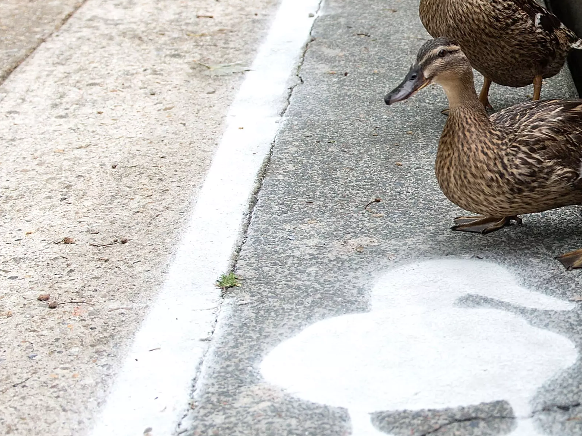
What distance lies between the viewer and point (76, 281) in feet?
11.3

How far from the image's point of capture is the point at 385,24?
572 cm

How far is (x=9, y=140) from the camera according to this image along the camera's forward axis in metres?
4.59

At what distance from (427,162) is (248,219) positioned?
814 millimetres

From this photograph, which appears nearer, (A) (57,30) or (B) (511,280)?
(B) (511,280)

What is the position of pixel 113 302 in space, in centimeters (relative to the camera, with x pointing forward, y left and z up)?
(331, 54, -25)

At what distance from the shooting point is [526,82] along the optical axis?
4.62 m

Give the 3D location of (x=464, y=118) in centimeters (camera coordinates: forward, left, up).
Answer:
(348, -55, 31)

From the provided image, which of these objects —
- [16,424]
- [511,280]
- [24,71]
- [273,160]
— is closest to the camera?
[16,424]

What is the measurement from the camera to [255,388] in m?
2.80

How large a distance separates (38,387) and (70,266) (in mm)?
719

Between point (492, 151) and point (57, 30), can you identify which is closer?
point (492, 151)

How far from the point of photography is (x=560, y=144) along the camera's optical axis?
3.40m

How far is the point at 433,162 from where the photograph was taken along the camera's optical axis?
4.17 m

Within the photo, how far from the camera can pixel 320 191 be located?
12.8 ft

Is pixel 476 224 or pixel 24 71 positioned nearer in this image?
pixel 476 224

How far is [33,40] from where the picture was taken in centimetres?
600

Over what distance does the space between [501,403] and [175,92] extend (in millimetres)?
2748

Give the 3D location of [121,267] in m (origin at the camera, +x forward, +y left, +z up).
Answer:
(3.52, 0.54, -0.16)

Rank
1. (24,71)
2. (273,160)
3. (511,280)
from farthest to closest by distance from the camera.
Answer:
(24,71), (273,160), (511,280)

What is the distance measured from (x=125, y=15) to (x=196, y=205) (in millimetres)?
2600

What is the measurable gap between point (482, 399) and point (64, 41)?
375cm

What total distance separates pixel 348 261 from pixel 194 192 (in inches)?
32.4
